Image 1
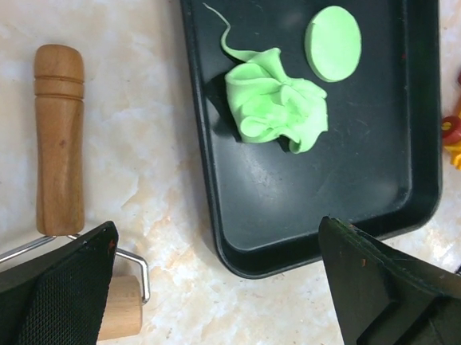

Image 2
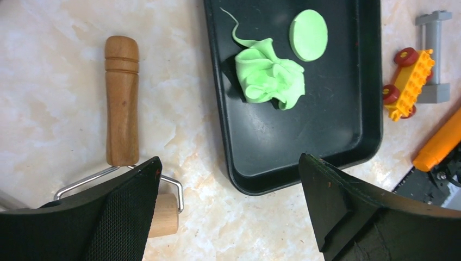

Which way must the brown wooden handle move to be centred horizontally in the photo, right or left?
right
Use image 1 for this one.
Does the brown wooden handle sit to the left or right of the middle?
left
